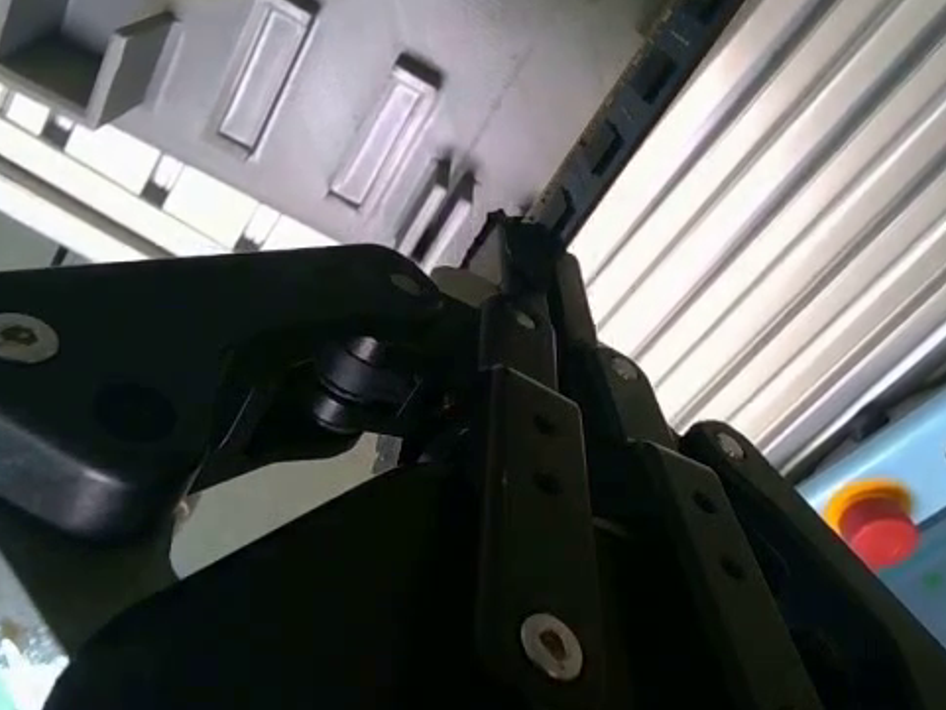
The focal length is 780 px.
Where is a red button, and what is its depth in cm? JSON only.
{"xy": [880, 530], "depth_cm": 31.4}
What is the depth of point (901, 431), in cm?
31.9
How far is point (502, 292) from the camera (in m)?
0.136
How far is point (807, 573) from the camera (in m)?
0.097
